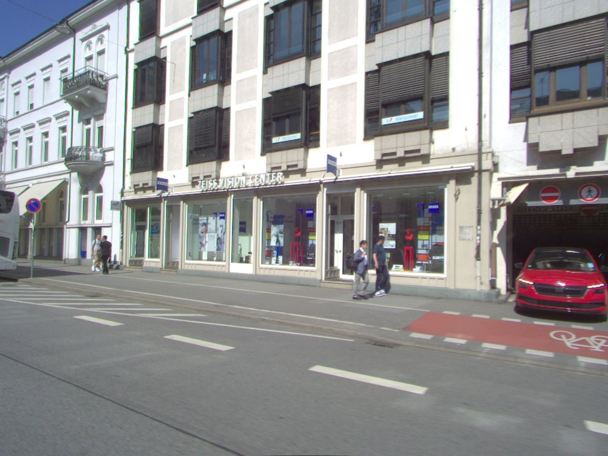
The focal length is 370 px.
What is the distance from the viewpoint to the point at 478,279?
10497 millimetres

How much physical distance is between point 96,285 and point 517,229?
604 inches

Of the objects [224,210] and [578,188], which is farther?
[224,210]

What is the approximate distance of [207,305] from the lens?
31.0ft

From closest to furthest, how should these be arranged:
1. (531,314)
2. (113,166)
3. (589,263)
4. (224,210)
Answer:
(531,314), (589,263), (224,210), (113,166)

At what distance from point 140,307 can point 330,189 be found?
7.27 m

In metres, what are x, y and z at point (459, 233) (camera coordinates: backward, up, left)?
(-10.93, -0.14, -4.56)

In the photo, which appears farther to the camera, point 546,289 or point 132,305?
point 132,305

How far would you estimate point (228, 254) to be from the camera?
1579 cm

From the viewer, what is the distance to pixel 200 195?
16.7m

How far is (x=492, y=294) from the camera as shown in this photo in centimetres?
1019

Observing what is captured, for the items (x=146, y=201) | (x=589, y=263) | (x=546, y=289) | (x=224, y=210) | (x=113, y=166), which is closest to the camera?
(x=546, y=289)

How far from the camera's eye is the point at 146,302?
1032cm

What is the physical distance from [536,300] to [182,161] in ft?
50.2

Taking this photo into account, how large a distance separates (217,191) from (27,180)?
19.8 metres

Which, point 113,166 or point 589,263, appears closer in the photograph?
point 589,263

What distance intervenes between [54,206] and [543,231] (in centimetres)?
2818

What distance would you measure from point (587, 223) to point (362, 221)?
27.3 feet

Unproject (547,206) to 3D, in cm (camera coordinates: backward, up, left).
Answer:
(-1065, 60, -697)

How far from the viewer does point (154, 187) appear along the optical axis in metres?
18.9

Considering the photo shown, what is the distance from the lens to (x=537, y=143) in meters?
10.1

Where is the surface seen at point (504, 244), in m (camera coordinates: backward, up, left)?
(-11.20, -0.47, -6.04)

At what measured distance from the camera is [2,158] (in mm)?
30248
